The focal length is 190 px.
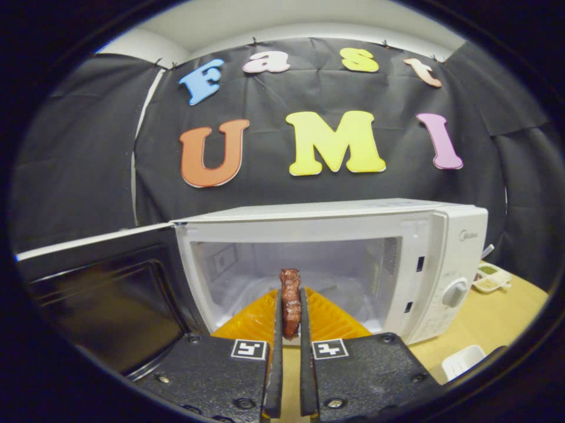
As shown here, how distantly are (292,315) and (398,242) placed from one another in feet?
0.573

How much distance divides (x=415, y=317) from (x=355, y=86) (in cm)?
91.4

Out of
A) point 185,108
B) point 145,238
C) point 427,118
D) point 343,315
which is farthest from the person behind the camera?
point 185,108

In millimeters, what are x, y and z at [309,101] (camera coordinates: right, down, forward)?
(109, -520, 656)

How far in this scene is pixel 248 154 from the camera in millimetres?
674

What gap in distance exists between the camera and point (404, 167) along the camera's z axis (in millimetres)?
584

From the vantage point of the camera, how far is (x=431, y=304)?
0.518 ft

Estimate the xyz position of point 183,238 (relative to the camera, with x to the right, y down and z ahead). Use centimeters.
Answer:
(-13.7, 4.1, 23.3)

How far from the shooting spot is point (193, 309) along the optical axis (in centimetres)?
22.3

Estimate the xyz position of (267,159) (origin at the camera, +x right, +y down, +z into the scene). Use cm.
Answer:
(-5.6, -22.0, 67.5)

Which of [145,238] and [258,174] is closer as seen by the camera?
[145,238]

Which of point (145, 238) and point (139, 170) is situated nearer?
point (145, 238)

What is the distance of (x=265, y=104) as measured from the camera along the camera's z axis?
2.191 feet

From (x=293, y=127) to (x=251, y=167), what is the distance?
24.4cm

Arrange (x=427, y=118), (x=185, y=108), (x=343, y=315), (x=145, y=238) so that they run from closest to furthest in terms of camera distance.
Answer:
(x=343, y=315) → (x=145, y=238) → (x=427, y=118) → (x=185, y=108)

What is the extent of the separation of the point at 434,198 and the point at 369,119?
0.437 m

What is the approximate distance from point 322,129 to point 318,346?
734mm

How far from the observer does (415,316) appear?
0.180 meters

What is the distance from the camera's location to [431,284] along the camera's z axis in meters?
0.161

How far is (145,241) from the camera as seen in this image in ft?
0.574

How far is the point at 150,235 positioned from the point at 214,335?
6.51 inches

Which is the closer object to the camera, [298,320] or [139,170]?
[298,320]

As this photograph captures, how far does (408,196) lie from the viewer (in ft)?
1.924
